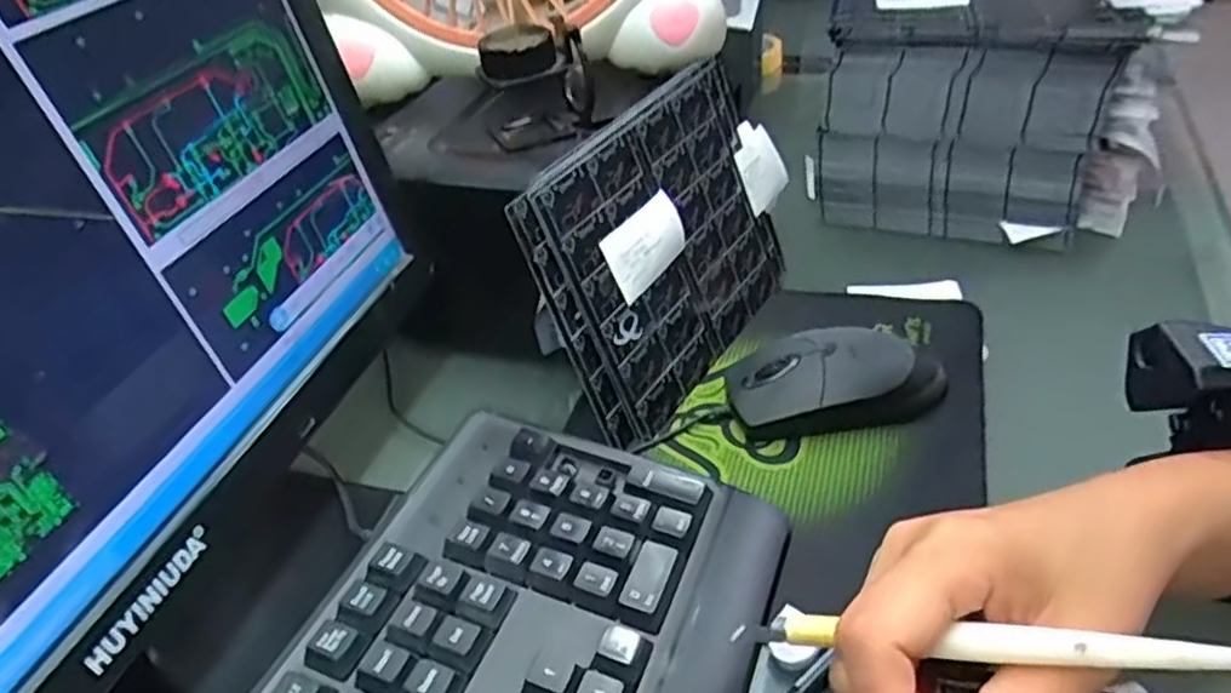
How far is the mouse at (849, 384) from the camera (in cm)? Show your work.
Edges: (726, 394), (941, 365)
True span ≈ 11.3 cm
Span in the image = √((941 − 726)² + (394 − 365)²) = 217 px
Focal length ≈ 800 px
Depth = focal length × true span ÷ span in the image = 800 × 11.3 ÷ 217 = 41.7 cm
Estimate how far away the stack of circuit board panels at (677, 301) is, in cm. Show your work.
Edges: (548, 166), (663, 429)
True span ≈ 16.0 cm
Span in the image = √((663 − 548)² + (429 − 166)²) = 287 px
Depth = focal length × true span ÷ span in the image = 800 × 16.0 ÷ 287 = 44.6 cm
